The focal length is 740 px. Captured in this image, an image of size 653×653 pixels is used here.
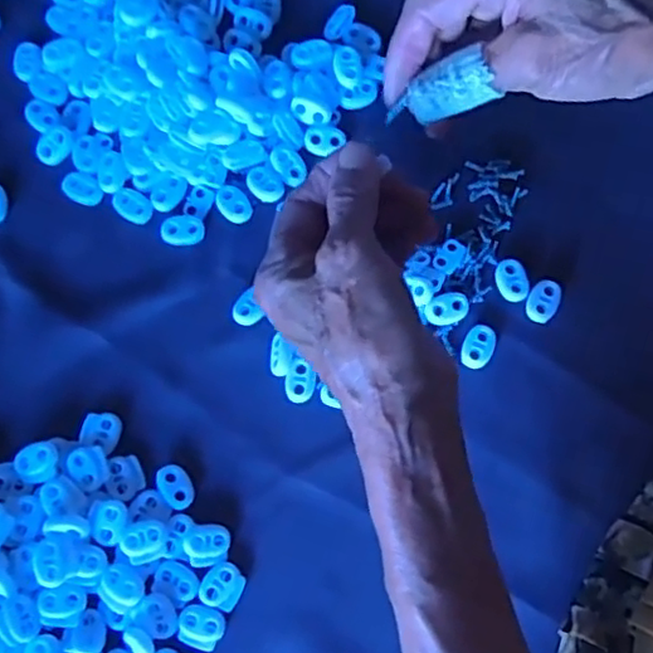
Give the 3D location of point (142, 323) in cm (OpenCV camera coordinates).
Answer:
(-9.5, -0.1, 38.0)

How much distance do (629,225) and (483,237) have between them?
0.075 m

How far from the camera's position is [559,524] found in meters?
0.350

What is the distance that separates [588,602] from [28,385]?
289 millimetres

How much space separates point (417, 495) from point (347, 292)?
79 millimetres

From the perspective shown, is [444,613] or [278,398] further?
[278,398]

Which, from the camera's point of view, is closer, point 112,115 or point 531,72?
point 531,72

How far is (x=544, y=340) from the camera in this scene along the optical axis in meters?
0.378

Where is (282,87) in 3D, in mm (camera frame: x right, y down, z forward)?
(-23, -127, 400)

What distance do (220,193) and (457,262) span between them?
13.0 centimetres

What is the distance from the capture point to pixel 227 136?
1.295ft

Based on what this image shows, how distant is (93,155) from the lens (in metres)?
0.399

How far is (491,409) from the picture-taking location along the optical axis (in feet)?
1.204

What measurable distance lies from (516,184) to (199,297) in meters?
0.177

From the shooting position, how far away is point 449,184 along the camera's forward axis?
1.305 ft

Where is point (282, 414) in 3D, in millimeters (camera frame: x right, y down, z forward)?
(-22, 44, 367)

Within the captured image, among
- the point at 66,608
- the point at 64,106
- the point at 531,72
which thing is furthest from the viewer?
the point at 64,106

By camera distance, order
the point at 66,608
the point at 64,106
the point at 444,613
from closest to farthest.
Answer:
the point at 444,613
the point at 66,608
the point at 64,106

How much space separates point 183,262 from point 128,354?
0.056m

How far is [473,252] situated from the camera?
0.386m

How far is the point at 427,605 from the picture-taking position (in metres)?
0.255

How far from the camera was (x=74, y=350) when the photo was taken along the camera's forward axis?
37.4 centimetres
